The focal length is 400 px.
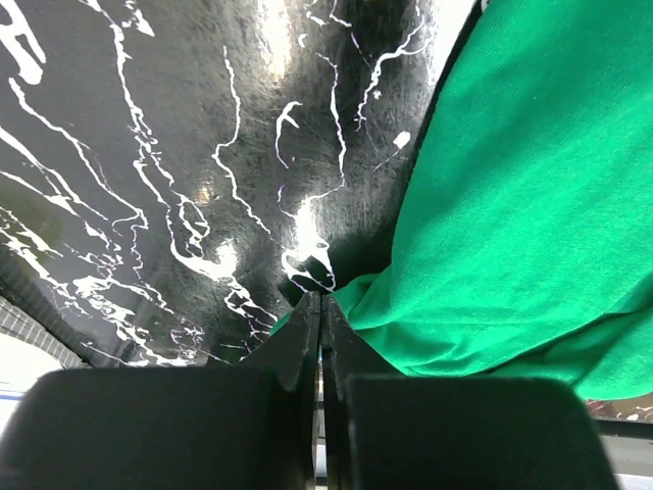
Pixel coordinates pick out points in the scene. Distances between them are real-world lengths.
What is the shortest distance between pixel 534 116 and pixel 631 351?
13.6cm

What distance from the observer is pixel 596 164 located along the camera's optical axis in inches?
4.80

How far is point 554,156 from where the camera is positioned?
11.0 cm

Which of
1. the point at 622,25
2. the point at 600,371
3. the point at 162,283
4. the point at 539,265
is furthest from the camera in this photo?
the point at 162,283

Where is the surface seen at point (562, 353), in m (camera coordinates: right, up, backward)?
(0.125, -0.056, -0.210)

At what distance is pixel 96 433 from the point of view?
3.1 centimetres

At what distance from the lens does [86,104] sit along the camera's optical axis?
0.134 m

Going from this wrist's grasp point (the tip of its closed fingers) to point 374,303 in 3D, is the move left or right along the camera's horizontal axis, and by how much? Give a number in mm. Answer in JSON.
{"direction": "right", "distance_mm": 22}

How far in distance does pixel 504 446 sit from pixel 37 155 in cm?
18.6

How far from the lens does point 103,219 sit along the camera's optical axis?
0.598 ft

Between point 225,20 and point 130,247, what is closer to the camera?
point 225,20

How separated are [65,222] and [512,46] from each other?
19.5cm

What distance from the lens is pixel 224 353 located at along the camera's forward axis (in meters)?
0.290

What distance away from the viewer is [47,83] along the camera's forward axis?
12.9 cm

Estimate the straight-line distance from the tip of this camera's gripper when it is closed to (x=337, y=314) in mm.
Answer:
30

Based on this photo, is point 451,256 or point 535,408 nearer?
point 535,408

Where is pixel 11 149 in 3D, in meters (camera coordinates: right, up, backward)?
(-0.123, 0.039, -0.153)

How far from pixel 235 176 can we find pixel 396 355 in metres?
0.129

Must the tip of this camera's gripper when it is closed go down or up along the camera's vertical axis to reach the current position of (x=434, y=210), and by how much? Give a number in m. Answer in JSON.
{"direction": "up", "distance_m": 0.032}

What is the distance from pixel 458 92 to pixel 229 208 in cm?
10.1

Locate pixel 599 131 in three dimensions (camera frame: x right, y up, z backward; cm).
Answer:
(7.3, 3.1, -10.5)

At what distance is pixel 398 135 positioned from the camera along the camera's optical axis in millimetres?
131

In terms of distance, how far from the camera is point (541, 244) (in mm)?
154

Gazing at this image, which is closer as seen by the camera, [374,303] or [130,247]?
[374,303]

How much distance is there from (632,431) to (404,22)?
15.58 inches

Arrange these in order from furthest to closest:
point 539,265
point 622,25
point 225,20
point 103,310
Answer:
point 103,310 → point 539,265 → point 225,20 → point 622,25

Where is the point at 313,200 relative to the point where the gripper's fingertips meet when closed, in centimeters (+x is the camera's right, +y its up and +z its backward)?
(-0.4, 3.9, -1.0)
